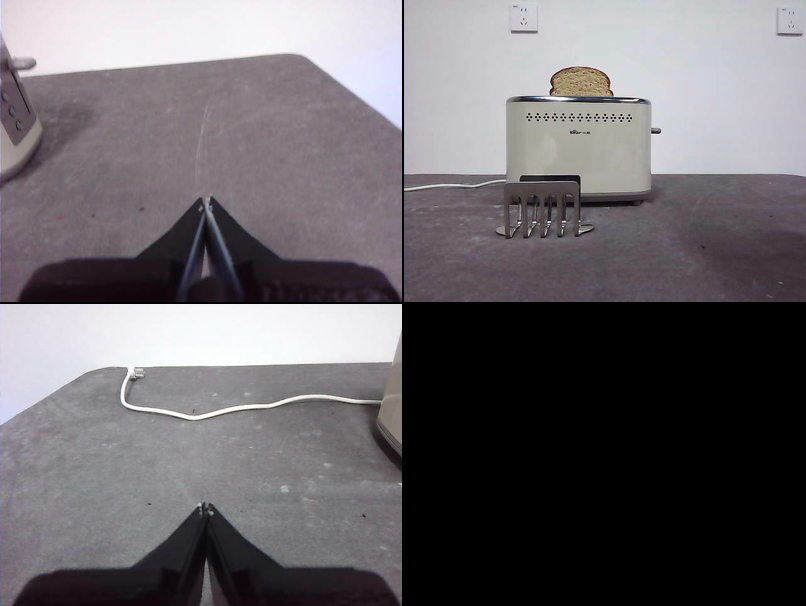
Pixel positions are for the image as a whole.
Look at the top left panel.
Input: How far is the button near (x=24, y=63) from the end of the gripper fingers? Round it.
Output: Approx. 0.36 m.
